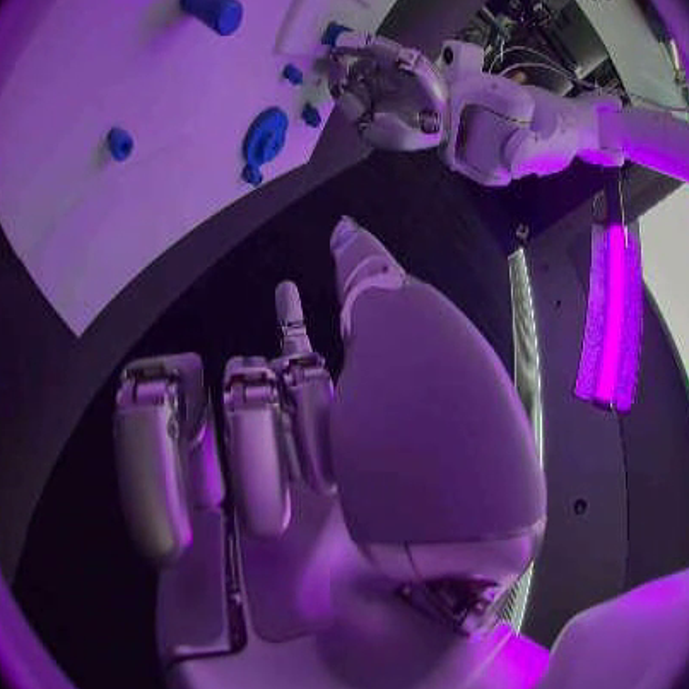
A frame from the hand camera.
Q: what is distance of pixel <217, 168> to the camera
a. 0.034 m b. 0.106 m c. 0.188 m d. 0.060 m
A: c.
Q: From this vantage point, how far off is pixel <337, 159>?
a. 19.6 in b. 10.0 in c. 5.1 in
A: a.
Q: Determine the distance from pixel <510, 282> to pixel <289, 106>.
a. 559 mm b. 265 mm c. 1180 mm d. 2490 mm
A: d.
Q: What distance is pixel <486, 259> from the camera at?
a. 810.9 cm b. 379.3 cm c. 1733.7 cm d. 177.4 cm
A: d.
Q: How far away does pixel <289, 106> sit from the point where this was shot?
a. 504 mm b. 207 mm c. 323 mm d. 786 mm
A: b.
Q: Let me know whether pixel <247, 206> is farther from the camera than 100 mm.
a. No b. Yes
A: b.
